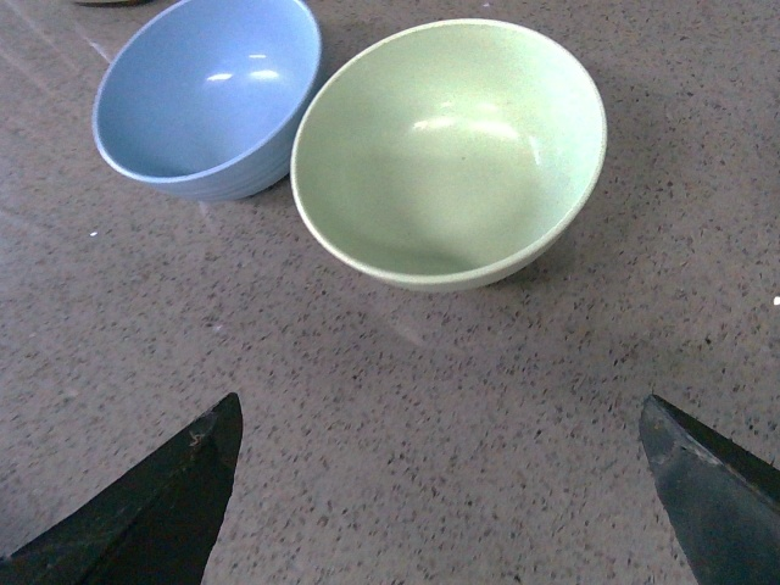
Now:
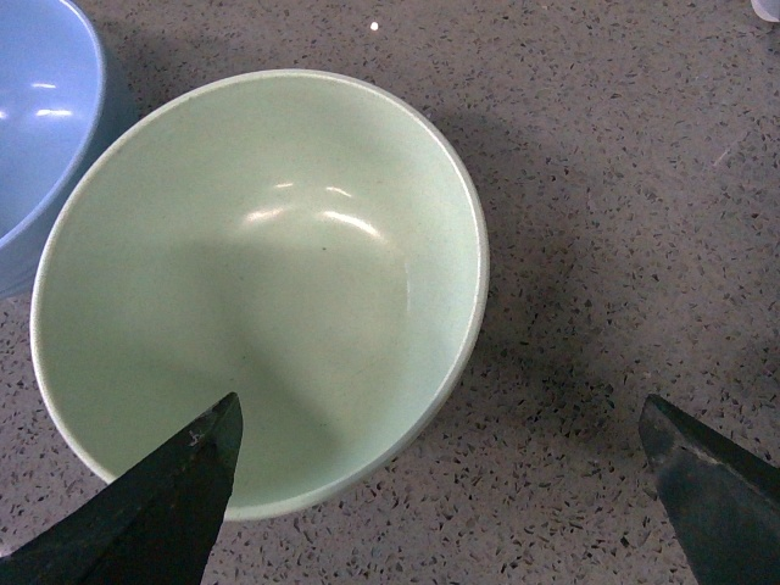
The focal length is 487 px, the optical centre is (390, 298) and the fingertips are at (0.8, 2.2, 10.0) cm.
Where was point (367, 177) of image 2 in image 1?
[507, 96]
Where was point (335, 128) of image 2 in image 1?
[484, 60]
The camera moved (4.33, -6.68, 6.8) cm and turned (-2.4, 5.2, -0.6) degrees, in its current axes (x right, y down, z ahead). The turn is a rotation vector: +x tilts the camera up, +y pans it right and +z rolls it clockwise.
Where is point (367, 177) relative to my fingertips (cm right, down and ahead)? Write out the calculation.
In image 1: (507, 96)
Lens distortion: small
With the camera's turn undone = (507, 96) rotated by (2.4, -5.2, 0.6) degrees = (465, 77)
Parallax in y = 77 - 177 = -100 px
Pixels from centre = 77 - 298 = -221 px
Depth = (focal length * move down - pixels from centre * move ahead) / parallax = (487 * (-6.68) - (-221) * 6.8) / (-100) = (-3253.16 - (-1502.8)) / (-100) = -1750.36 / (-100) = 17.5 cm
Right of the camera = (x - centre x) * depth / focal length = (367 - 390) * 17.5 / 487 = -0.8 cm
Down from the camera = (y - centre y) * depth / focal length = (177 - 298) * 17.5 / 487 = -4.3 cm
Offset = (right, down, depth) - fingertips = (-0.8, -4.3, 17.5) - (0.8, 2.2, 10.0) = (-1.6, -6.5, 7.5) cm
Between the fingers? no
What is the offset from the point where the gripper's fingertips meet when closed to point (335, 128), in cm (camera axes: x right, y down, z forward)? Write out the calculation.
In image 1: (484, 60)
Lens distortion: small
With the camera's turn undone = (484, 60) rotated by (2.4, -5.2, 0.6) degrees = (443, 38)
Parallax in x = 443 - 335 = 108 px
Pixels from centre = 443 - 390 = 53 px
Depth = (focal length * move right - pixels from centre * move ahead) / parallax = (487 * 4.33 - 53 * 6.8) / 108 = (2108.71 - 360.4) / 108 = 1748.31 / 108 = 16.2 cm
Right of the camera = (x - centre x) * depth / focal length = (335 - 390) * 16.2 / 487 = -1.8 cm
Down from the camera = (y - centre y) * depth / focal length = (128 - 298) * 16.2 / 487 = -5.7 cm
Offset = (right, down, depth) - fingertips = (-1.8, -5.7, 16.2) - (0.8, 2.2, 10.0) = (-2.6, -7.9, 6.2) cm
Between the fingers? no
